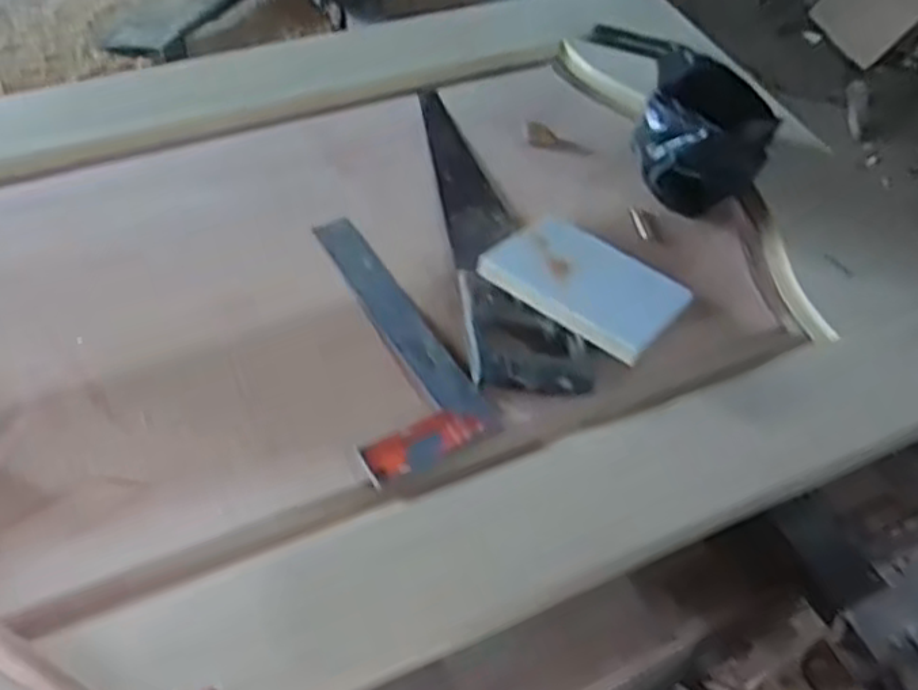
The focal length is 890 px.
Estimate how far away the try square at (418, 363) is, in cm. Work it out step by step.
Edges: (323, 225), (440, 462)
Actual size: about 24.4 cm
Size in the image = sqrt((440 - 323)^2 + (462 - 225)^2) = 264 px
Distance from the camera = focal length * actual size / size in the image = 890 * 24.4 / 264 = 82.3 cm
